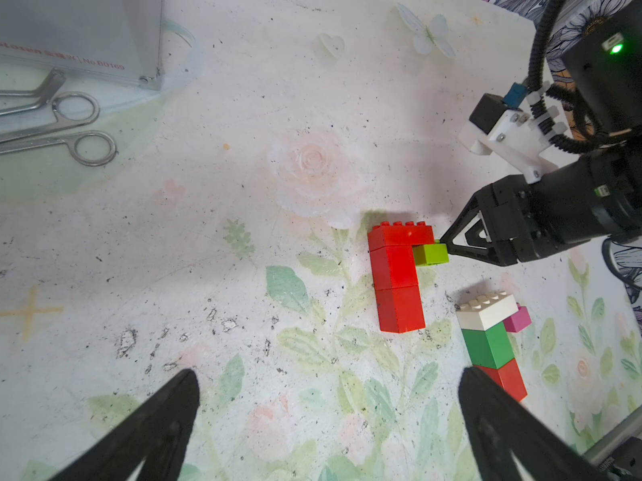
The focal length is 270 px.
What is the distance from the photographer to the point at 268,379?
0.758ft

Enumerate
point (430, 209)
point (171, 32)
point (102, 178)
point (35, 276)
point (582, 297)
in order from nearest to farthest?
point (35, 276)
point (102, 178)
point (171, 32)
point (430, 209)
point (582, 297)

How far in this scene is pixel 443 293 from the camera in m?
0.315

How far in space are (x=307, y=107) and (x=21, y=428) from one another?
32.6 cm

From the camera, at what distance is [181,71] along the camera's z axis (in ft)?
0.852

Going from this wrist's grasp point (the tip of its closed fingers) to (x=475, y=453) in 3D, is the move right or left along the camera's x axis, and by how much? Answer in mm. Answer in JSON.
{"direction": "right", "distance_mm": 46}

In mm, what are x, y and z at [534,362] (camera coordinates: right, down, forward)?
(279, 149, 344)

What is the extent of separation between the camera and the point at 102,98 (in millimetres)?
230

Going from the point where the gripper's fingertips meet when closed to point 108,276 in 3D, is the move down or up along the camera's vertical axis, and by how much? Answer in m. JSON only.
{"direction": "up", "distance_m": 0.023}

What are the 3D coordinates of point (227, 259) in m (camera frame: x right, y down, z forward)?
(-0.081, 0.015, 0.239)

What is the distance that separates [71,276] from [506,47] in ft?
2.333

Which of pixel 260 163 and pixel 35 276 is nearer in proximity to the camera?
pixel 35 276

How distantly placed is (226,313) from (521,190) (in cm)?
26.4

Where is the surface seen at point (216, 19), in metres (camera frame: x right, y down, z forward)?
(-0.110, -0.219, 0.284)

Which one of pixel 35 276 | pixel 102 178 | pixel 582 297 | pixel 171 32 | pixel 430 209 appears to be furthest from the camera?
pixel 582 297

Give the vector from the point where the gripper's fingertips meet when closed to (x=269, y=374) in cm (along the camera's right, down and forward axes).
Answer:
(-4.7, 5.7, 13.6)

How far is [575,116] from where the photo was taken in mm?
177

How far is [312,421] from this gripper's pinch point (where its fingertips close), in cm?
17.1

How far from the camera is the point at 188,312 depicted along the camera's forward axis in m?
0.221

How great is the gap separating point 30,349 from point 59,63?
19.5cm

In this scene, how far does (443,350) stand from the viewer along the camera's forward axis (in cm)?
29.9

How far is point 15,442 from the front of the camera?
0.575 ft

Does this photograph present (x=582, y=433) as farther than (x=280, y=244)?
Yes

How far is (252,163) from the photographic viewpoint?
0.265m

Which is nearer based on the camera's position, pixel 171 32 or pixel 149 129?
pixel 149 129

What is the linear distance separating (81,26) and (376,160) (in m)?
0.269

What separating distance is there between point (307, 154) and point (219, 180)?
0.309 ft
